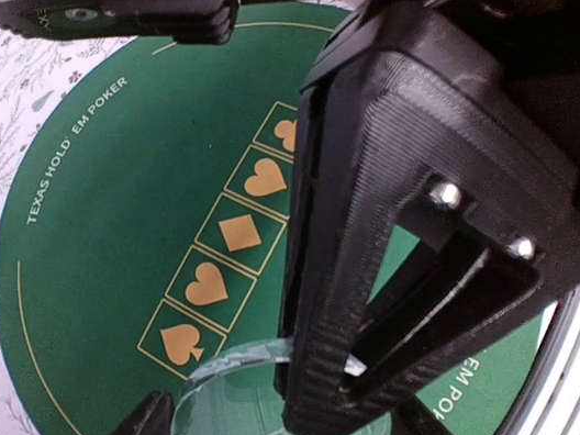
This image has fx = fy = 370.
Q: Ranking pixel (244, 103) and pixel (333, 47) by distance from the camera, which comes out farther? Use a full sentence.
A: Between pixel (244, 103) and pixel (333, 47), the more distant from the lens is pixel (244, 103).
Q: Along the viewing direction, how far away is pixel (376, 314)? No need to be exact. Use a full sentence.
A: Pixel (376, 314) lies at roughly 0.09m from the camera.
Q: Give me the depth of pixel (174, 365). No need to be exact. Use a full sentence.
A: From where the picture was taken, pixel (174, 365) is about 0.24m away.
Q: Which sits further from the lens, pixel (283, 135) or pixel (446, 198)? Use a full sentence.
A: Of pixel (446, 198) and pixel (283, 135), the more distant from the viewpoint is pixel (283, 135).
Q: What depth would a depth sensor at the camera report for pixel (92, 169)? No need to be exact. Use a full sentence.
A: From the lens, pixel (92, 169) is about 0.29m away.
